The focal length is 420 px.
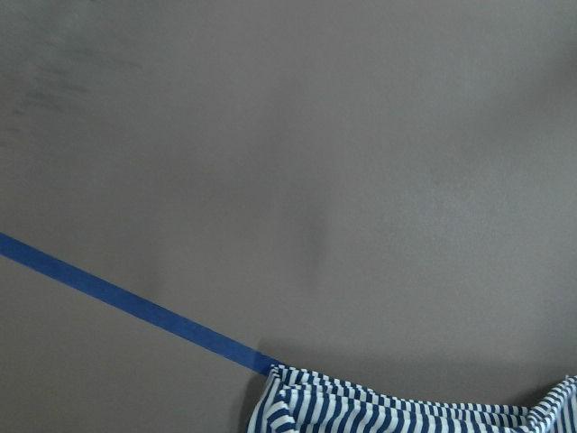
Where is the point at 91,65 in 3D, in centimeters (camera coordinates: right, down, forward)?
(-11.3, -8.8, 23.9)

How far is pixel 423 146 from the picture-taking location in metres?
0.268

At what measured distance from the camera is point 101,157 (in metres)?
0.232

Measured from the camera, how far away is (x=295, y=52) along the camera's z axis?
26.2 cm

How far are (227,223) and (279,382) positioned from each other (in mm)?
90

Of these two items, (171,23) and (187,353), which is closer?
(187,353)

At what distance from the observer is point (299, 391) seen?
0.208 m

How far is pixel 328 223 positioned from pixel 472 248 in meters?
0.093

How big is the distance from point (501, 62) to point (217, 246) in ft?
0.756

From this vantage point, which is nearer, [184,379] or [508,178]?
[184,379]

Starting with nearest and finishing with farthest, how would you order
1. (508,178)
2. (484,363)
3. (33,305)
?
1. (33,305)
2. (484,363)
3. (508,178)

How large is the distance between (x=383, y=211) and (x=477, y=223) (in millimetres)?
62

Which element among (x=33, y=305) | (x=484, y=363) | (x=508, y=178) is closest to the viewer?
(x=33, y=305)

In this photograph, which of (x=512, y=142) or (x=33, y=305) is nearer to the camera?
(x=33, y=305)

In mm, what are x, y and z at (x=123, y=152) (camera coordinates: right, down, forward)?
(-93, -37, 234)

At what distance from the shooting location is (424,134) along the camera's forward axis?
26.9 cm

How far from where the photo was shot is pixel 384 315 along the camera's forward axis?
0.245 meters

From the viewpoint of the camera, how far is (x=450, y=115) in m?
0.275

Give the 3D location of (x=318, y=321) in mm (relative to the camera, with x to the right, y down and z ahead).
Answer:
(17, 58, 238)

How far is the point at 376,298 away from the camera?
0.246m

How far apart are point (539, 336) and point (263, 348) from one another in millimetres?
172

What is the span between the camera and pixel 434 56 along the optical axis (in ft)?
0.919

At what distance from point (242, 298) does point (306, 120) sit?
113mm
